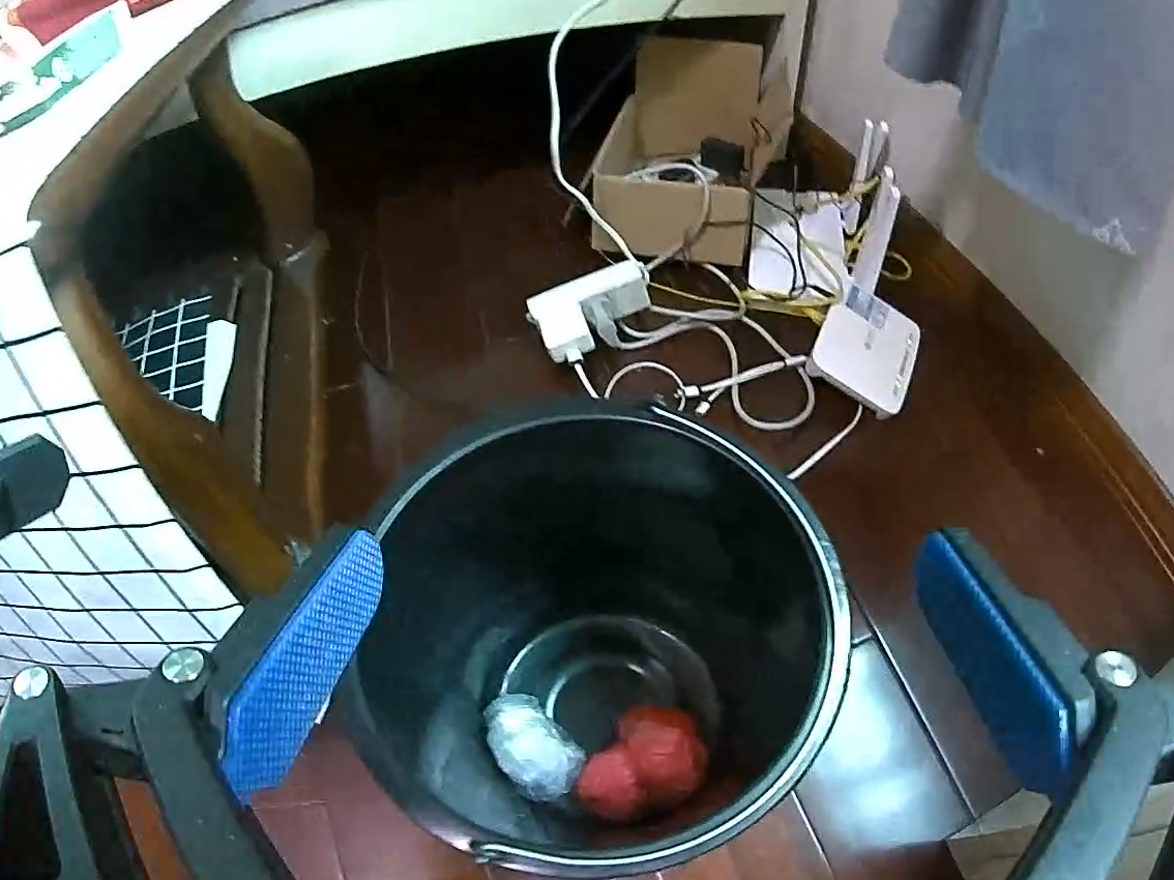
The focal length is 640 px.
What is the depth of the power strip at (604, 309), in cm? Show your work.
Actual size ≈ 12.8 cm
Endpoints: (541, 334), (647, 293)
Size in pixels = √((647 - 541)² + (334 - 293)²) = 114 px
Distance = focal length · actual size / size in pixels = 640 · 12.8 / 114 = 71.9 cm
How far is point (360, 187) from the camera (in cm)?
96.6
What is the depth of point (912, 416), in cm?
64.2
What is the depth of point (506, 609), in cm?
42.0
